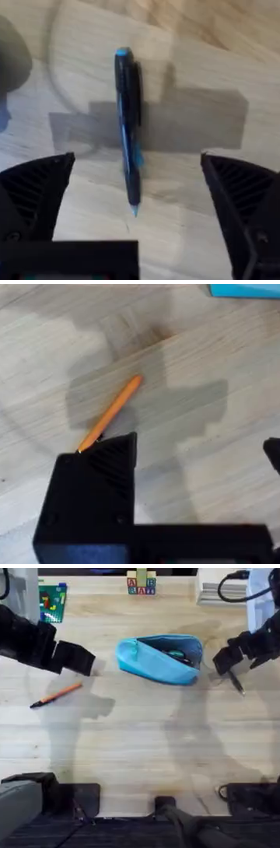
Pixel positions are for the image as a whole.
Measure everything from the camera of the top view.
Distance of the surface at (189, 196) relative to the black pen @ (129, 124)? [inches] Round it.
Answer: I get 3 inches.
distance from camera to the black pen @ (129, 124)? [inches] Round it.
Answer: Estimated at 8 inches.
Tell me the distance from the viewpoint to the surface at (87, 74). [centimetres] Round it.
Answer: Depth: 20 centimetres.
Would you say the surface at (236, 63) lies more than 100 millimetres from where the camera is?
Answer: yes
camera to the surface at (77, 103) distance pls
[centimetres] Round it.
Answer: Maybe 21 centimetres.
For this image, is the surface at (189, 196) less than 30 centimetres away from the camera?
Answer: yes
